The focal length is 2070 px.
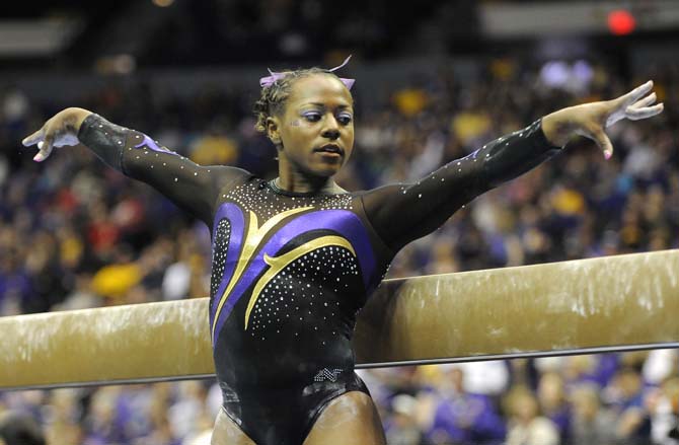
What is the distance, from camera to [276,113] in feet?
18.3

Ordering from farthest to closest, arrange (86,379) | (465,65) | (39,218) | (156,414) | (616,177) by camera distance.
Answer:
(465,65)
(39,218)
(616,177)
(156,414)
(86,379)

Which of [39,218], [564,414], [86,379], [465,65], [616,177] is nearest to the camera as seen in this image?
[86,379]

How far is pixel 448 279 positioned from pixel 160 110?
21781 millimetres

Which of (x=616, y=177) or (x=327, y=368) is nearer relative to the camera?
(x=327, y=368)

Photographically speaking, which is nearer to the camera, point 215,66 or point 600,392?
point 600,392

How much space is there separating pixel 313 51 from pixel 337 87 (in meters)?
24.9

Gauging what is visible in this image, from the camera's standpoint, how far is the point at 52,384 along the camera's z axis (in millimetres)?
6527

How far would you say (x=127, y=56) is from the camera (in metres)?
31.7

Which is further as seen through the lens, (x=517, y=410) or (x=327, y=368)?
(x=517, y=410)

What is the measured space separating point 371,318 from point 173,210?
16853mm

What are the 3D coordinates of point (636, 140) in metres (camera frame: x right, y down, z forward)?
(2.84, -0.78, 19.70)

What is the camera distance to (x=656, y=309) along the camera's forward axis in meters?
5.04

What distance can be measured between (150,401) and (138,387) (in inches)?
31.7

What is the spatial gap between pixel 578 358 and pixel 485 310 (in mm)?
7197

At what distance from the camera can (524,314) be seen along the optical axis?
17.6 feet

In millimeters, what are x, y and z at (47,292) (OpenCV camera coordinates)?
(-2876, 688, 20328)

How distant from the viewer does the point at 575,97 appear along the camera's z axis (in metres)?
22.9

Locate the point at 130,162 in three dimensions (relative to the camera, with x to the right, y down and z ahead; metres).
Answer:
(-0.61, -0.17, 6.00)

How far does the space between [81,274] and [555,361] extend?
29.6ft

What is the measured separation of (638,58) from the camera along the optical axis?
28328 mm

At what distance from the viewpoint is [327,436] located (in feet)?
16.5

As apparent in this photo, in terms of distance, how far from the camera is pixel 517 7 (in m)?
30.2
